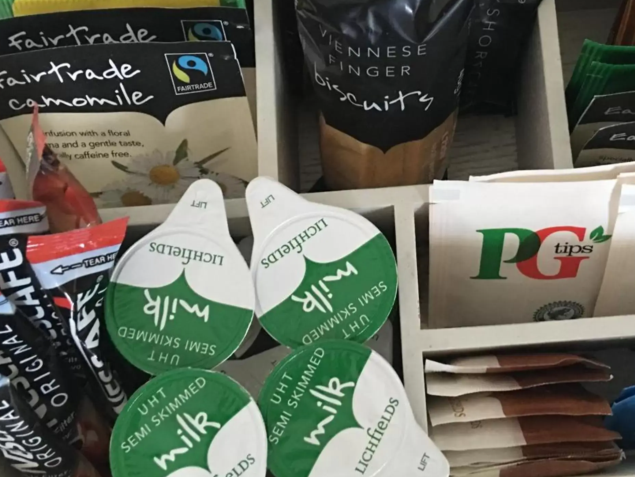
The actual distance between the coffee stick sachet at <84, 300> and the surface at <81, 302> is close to 1 mm.
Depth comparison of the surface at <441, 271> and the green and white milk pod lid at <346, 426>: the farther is the surface at <441, 271>.
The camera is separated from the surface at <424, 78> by 333 mm.
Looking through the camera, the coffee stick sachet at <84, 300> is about 309 mm away.
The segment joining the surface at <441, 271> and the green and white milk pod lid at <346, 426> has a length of 70 mm.
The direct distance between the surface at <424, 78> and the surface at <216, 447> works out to 105 mm.
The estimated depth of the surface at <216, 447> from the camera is 305 mm.
